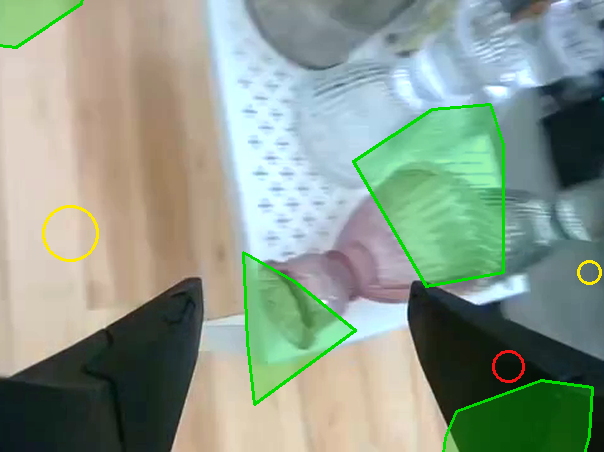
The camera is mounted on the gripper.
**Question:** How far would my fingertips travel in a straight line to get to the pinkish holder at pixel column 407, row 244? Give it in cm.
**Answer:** 7.1

